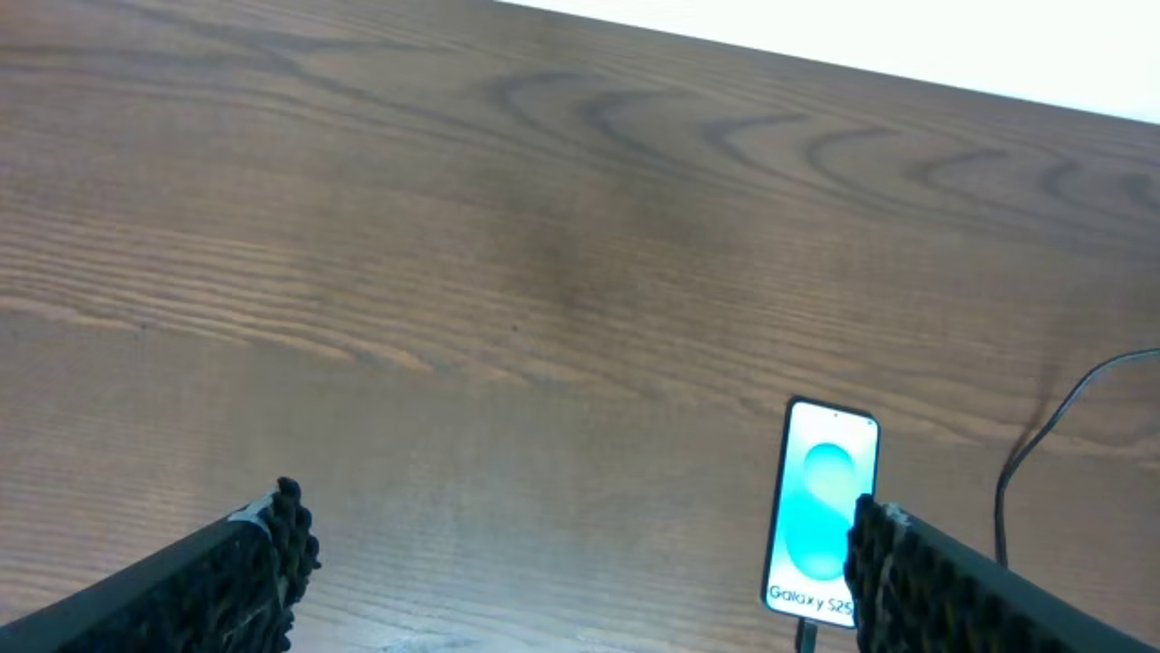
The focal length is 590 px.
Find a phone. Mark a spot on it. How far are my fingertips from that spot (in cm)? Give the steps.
Where the fingertips would meet: pixel (578, 535), depth: about 9.5 cm
Phone: pixel (827, 474), depth: about 45.3 cm
Ahead = object depth - fingertip depth = 45.3 - 9.5 = 35.8 cm
Right of the fingertips: about 18.8 cm
Down from the fingertips: about 8.0 cm
Distance = sqrt(ahead^2 + right^2 + down^2) = sqrt(35.8^2 + 18.8^2 + 8.0^2) = 41.2 cm
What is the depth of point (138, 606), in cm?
6.4
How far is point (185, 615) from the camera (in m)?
0.072
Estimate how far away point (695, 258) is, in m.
0.499
